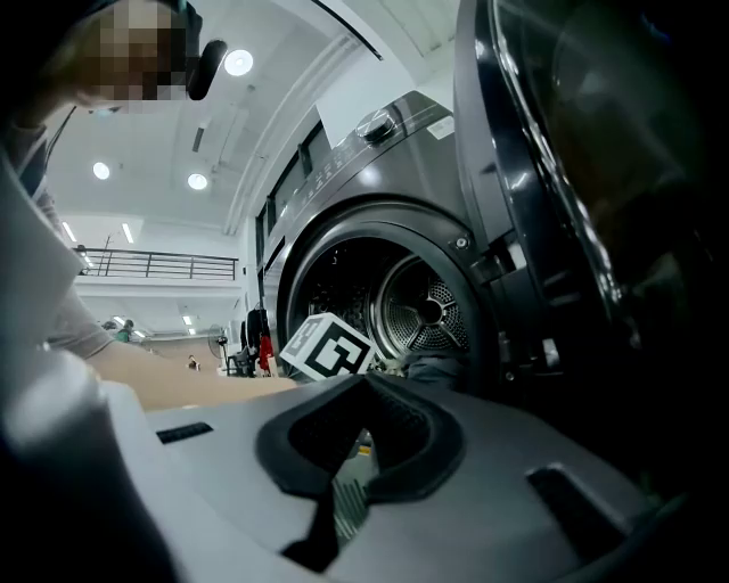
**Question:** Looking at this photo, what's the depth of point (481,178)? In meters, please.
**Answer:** 0.089 m

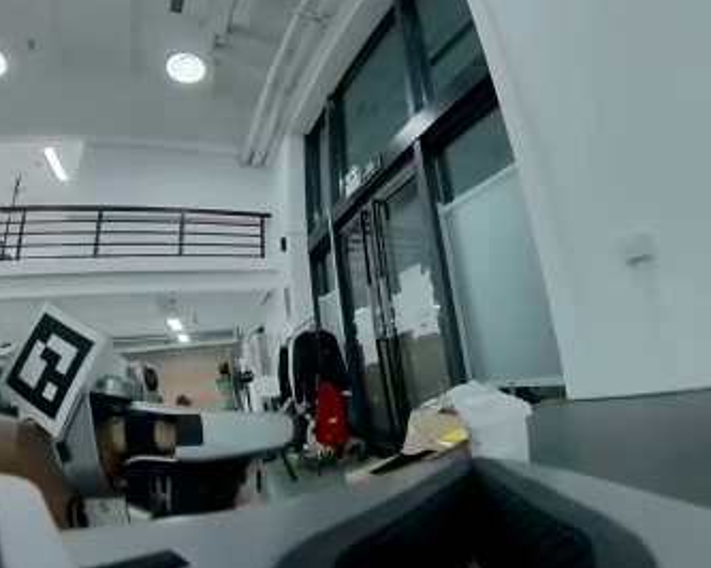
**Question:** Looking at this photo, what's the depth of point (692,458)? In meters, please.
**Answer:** 0.192 m

